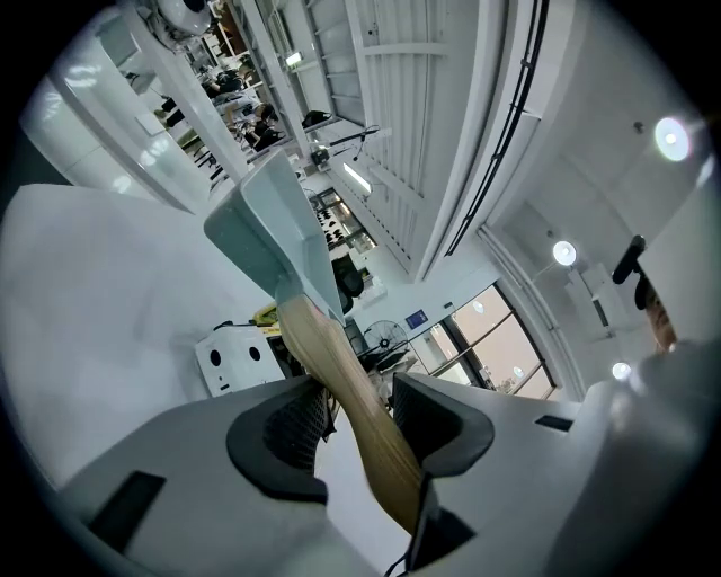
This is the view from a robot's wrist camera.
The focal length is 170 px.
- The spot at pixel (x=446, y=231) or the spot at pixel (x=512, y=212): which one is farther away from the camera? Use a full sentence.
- Ranking the spot at pixel (x=446, y=231) and the spot at pixel (x=512, y=212) by depth, the farther comes out as the spot at pixel (x=512, y=212).
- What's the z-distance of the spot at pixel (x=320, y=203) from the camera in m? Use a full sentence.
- In this image, the depth of the spot at pixel (x=320, y=203) is roughly 5.47 metres.
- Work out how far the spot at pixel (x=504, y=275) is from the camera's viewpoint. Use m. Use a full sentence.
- The depth of the spot at pixel (x=504, y=275) is 3.85 metres.
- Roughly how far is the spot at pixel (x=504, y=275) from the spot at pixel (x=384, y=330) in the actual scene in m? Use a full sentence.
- The actual distance between the spot at pixel (x=504, y=275) and the spot at pixel (x=384, y=330) is close to 3.64 metres.
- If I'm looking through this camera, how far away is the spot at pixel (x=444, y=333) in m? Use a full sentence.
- From where the picture was taken, the spot at pixel (x=444, y=333) is about 3.81 metres away.
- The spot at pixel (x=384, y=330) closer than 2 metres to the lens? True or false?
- false
